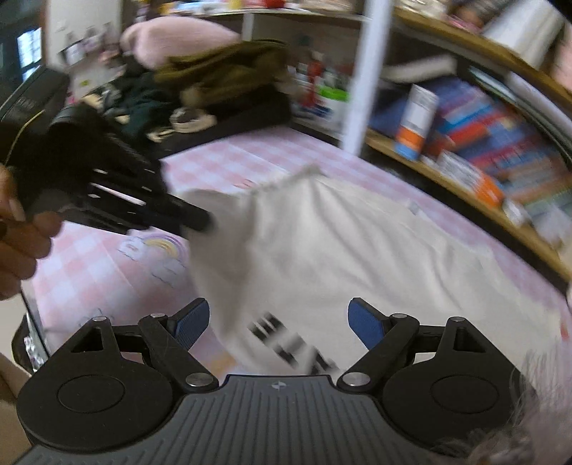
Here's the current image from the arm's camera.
How far into the scene is the pink cushion at (178, 39), counting from the camera? 459 mm
What's the z-distance of the white pole at (364, 72) from the camera? 411 mm
Give the depth of the spot at pixel (310, 188) relative to the camera. 364 mm
Tell me how far it is between the white pole at (364, 72) and the pink cushion at (178, 39). 420 mm
How far is the spot at pixel (175, 96) from me, looking through this camera? 456 mm
